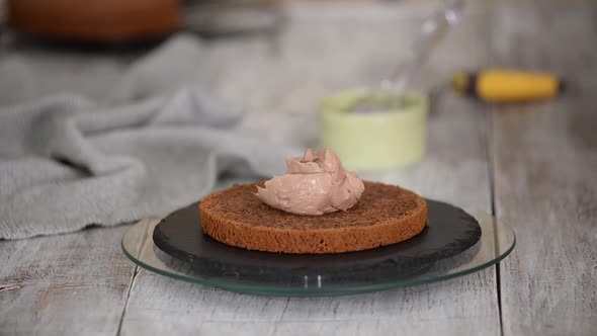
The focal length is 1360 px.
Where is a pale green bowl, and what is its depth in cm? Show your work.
Location: (374, 129)
Edges: (320, 126), (426, 132)
Span in pixels = sqrt((426 - 320)^2 + (132 - 126)^2) = 106 px
Actual span: about 11.3 cm
Distance = focal length * actual span / span in pixels = 1360 * 11.3 / 106 = 145.0 cm
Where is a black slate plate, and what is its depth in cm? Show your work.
Location: (329, 266)
Edges: (159, 248), (478, 239)
Span in pixels = sqrt((478 - 159)^2 + (248 - 239)^2) = 319 px
Actual span: about 23.5 cm
Distance = focal length * actual span / span in pixels = 1360 * 23.5 / 319 = 100.2 cm
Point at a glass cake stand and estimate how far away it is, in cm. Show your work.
Location: (308, 273)
Edges: (138, 264), (511, 249)
Span in pixels = sqrt((511 - 138)^2 + (264 - 249)^2) = 373 px
Actual span: about 27.1 cm
Distance = focal length * actual span / span in pixels = 1360 * 27.1 / 373 = 98.8 cm
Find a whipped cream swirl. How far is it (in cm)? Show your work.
Location: (313, 185)
Edges: (257, 191), (361, 180)
Span in pixels = sqrt((361 - 257)^2 + (191 - 180)^2) = 105 px
Actual span: about 8.1 cm
Distance = focal length * actual span / span in pixels = 1360 * 8.1 / 105 = 104.9 cm
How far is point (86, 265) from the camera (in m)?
1.130
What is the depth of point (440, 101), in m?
1.761
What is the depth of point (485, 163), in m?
1.458
